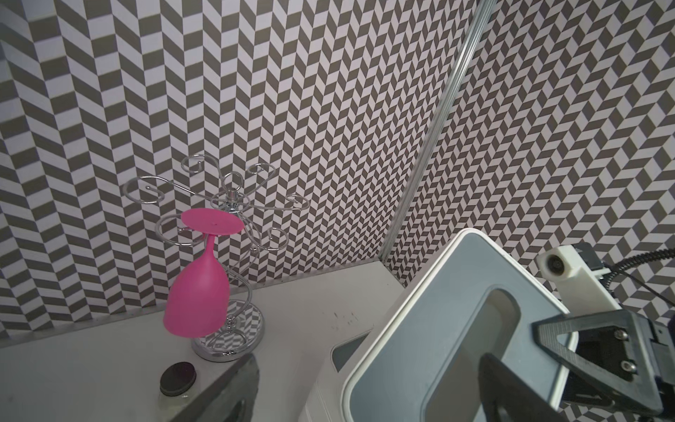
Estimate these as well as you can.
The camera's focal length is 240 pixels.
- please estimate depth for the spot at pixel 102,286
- It's 48.4 cm away.
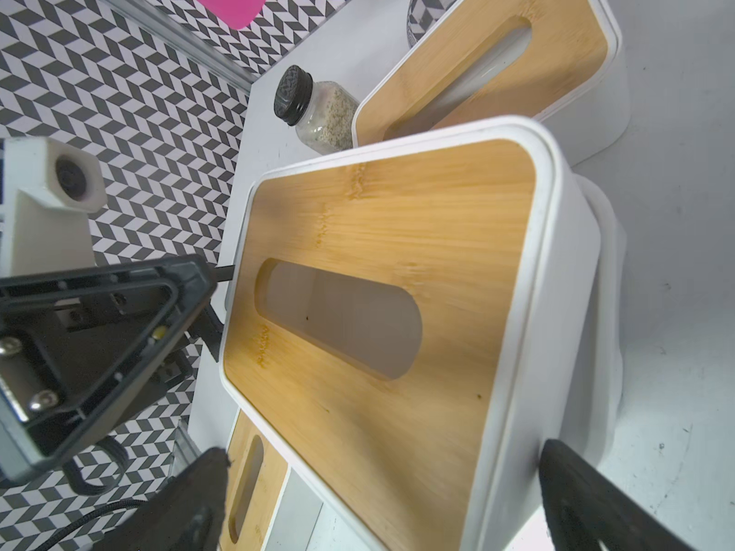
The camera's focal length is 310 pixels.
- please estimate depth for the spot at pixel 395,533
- It's 9.4 cm away.
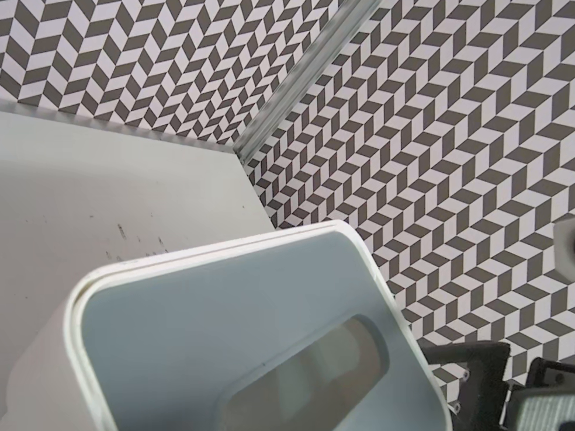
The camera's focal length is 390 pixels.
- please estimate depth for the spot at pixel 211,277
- It's 14.0 cm away.
